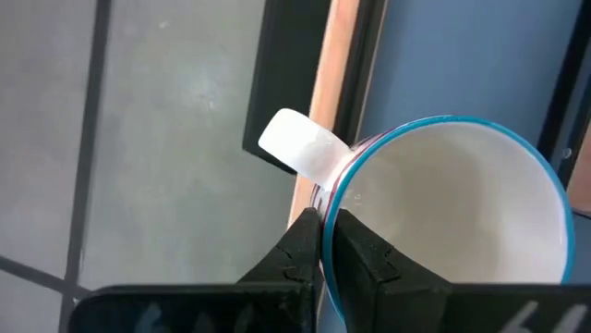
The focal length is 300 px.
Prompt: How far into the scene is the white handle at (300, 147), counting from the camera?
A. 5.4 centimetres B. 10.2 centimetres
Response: B

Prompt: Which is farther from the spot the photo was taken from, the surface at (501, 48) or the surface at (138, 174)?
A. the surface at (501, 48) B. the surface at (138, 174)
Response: B

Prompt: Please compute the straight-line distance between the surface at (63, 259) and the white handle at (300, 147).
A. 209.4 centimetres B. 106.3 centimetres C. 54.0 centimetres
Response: B

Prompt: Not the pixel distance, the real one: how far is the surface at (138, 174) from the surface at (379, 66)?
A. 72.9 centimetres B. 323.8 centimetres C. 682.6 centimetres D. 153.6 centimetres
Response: A

